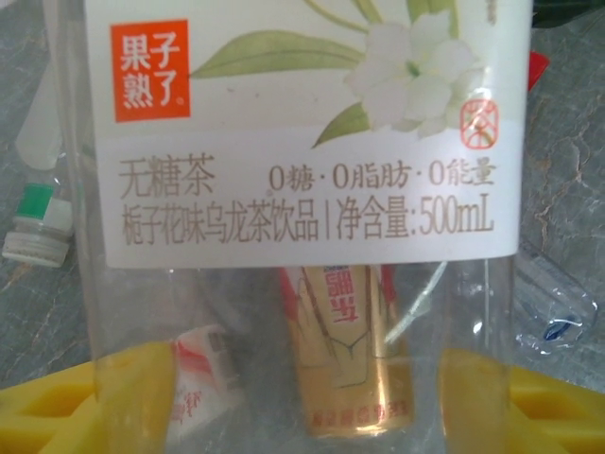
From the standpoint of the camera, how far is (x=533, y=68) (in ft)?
0.926

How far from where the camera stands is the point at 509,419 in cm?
6.1

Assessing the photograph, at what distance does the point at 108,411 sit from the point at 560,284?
297mm

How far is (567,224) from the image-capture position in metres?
0.277

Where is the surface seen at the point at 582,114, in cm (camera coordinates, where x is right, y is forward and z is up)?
(23.9, 31.0, 9.5)

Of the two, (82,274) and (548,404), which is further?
(82,274)

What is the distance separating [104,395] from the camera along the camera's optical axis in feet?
0.221

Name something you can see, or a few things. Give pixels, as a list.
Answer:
- clear plastic bottle (302, 142)

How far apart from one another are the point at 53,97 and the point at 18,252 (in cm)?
12.3

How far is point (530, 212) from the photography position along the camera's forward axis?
28.4 centimetres

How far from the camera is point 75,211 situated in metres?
0.293

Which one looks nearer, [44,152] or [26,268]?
[44,152]

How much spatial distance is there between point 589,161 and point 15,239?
44.2cm

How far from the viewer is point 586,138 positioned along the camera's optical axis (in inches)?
11.87

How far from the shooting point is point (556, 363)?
24.6 cm

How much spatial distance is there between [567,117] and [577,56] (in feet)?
0.225

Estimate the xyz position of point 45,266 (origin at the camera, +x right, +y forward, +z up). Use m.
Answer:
(-0.194, 0.284, -0.030)
